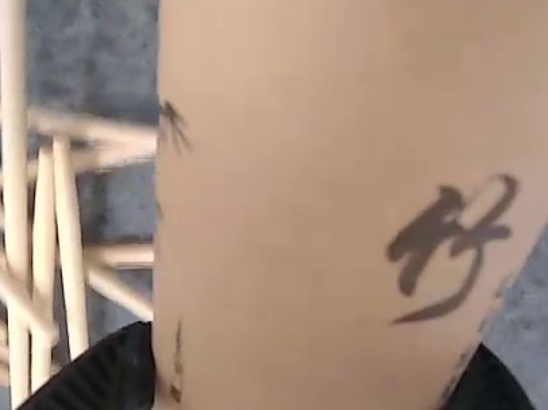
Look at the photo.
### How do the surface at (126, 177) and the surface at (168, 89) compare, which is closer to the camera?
The closer one is the surface at (168, 89).

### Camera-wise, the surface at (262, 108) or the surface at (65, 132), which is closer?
The surface at (262, 108) is the nearer one.

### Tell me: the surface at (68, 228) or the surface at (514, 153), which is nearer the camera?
Pretty sure it's the surface at (514, 153).

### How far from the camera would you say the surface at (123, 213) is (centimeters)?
The surface at (123, 213) sits about 17.1 centimetres away.

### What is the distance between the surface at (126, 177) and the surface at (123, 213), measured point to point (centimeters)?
Roughly 1.1 centimetres.

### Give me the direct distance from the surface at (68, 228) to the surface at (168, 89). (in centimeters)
roughly 9.3 centimetres

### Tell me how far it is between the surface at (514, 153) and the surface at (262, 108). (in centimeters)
It comes to 2.8 centimetres.

